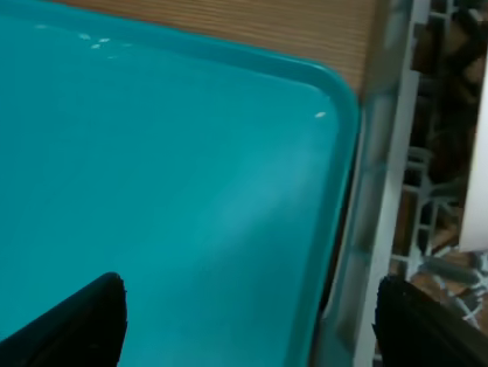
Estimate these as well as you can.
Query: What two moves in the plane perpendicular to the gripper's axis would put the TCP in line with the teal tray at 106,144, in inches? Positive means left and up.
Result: [4.8, -2.1]
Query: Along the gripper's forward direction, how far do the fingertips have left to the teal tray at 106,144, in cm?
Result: 22.0
